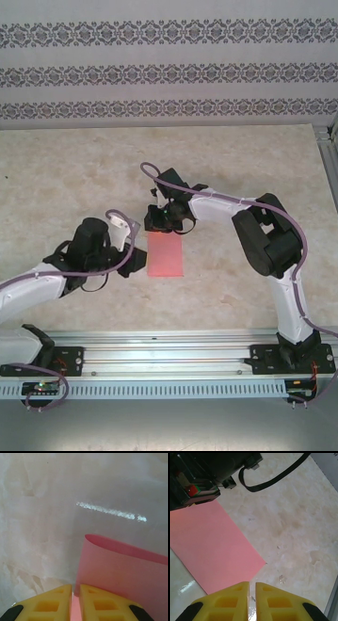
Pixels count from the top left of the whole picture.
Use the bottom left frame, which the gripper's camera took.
[INFO] finger alignment to the thin pink-red folded paper sheet at <132, 582>: 1.2 in right and 0.7 in up
